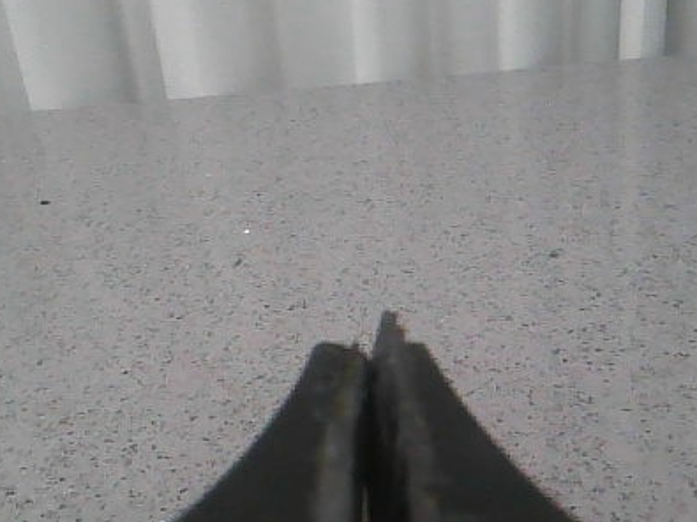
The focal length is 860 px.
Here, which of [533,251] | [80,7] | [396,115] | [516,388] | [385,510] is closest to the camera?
[385,510]

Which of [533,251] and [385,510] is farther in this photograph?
[533,251]

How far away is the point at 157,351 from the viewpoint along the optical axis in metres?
0.43

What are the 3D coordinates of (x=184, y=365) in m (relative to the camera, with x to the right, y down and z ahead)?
(-0.079, 0.050, 0.422)

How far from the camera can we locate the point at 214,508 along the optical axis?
78mm

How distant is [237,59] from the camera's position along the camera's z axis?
2.554ft

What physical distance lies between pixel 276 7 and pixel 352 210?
0.988 feet

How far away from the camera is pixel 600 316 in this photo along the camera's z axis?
41.9 cm

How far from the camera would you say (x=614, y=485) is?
326 millimetres

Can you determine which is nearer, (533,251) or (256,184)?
(533,251)

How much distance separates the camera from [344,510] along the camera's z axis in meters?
0.08

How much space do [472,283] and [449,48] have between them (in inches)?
15.26

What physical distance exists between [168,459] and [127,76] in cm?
51.7

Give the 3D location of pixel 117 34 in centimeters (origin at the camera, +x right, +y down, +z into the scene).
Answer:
(-20.8, -20.4, 77.7)

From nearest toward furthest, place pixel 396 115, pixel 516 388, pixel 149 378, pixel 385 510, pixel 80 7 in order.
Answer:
pixel 385 510
pixel 516 388
pixel 149 378
pixel 396 115
pixel 80 7

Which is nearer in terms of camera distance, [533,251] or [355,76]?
[533,251]

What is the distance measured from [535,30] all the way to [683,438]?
50.2cm

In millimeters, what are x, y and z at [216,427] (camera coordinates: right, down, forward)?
(-57, 71, 380)

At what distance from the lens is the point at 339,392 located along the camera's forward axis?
103 millimetres

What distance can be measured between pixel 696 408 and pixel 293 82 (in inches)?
21.04

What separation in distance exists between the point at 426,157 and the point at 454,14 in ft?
0.72

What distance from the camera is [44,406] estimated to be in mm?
406

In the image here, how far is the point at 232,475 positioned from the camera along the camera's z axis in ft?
0.28
